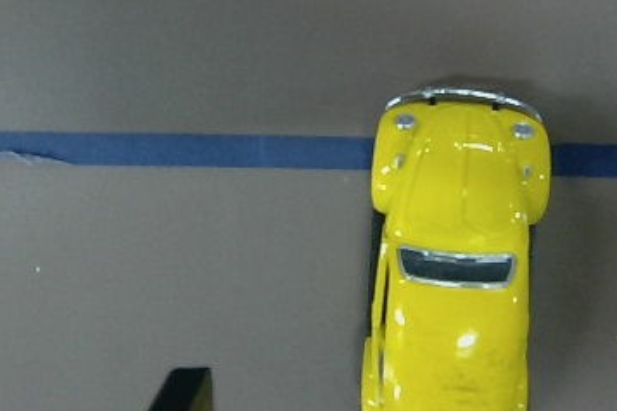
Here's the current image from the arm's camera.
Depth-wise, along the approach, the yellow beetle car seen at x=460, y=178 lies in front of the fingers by 3.8 cm.
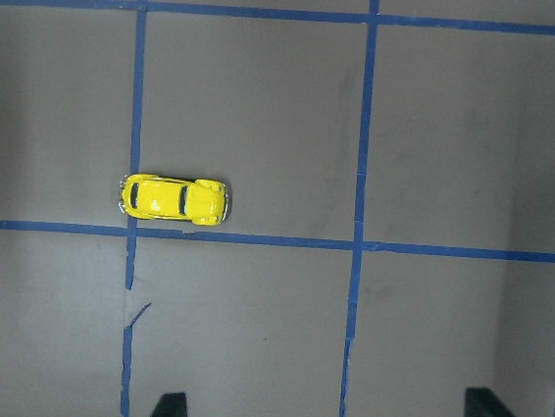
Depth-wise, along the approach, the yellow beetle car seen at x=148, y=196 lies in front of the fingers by 30.9 cm.
